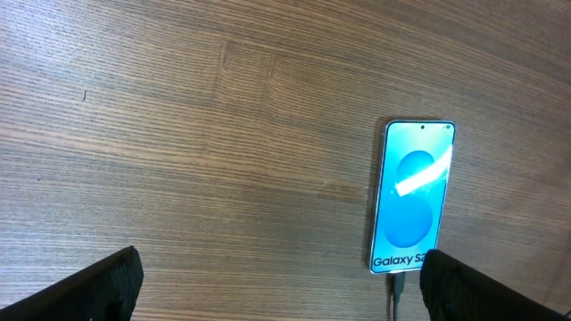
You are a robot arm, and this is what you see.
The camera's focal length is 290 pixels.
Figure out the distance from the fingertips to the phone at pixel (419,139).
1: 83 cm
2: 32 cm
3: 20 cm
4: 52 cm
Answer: 3
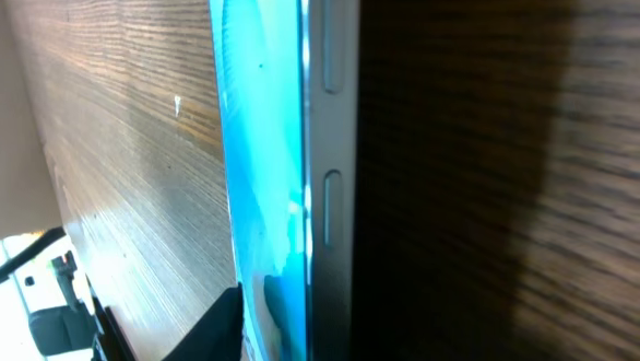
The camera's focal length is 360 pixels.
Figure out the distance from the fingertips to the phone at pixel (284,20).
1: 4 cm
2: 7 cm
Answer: 2
